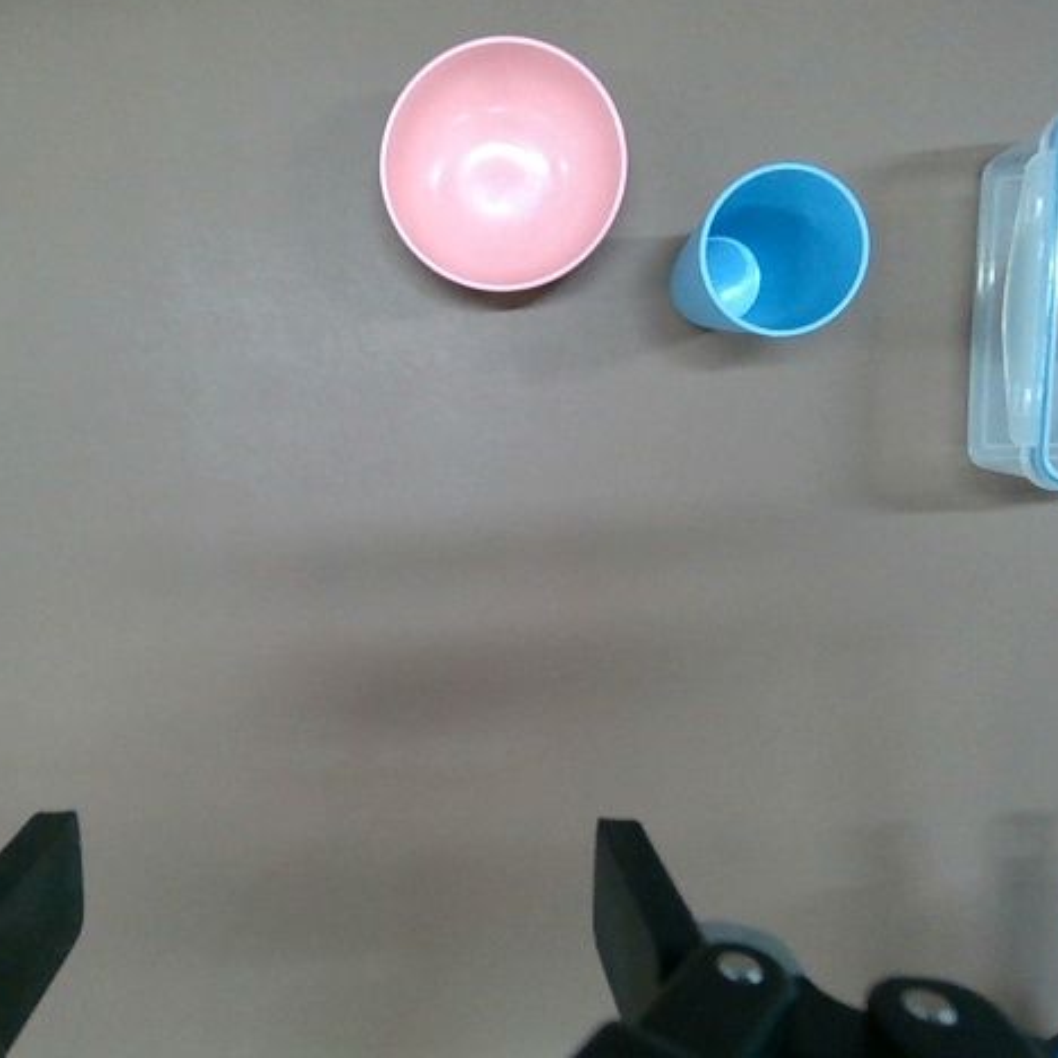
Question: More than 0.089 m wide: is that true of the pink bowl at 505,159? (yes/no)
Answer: yes

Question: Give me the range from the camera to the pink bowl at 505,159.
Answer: Looks like 0.515 m.

